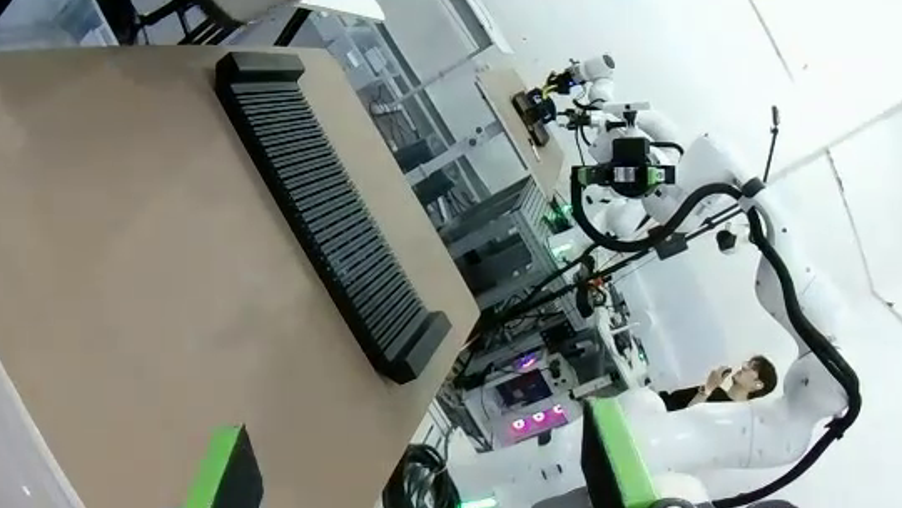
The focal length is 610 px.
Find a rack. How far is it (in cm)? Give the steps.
Pixel: (329, 213)
Edge pixels: (243, 52), (424, 370)
Apparent size = √((424 − 243)² + (370 − 52)²) = 366 px
Physical size ≈ 48.5 cm
Distance = focal length × physical size ÷ apparent size = 610 × 48.5 ÷ 366 = 80.8 cm
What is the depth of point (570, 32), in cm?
294.9
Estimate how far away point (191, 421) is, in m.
0.49
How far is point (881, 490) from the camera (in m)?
1.72
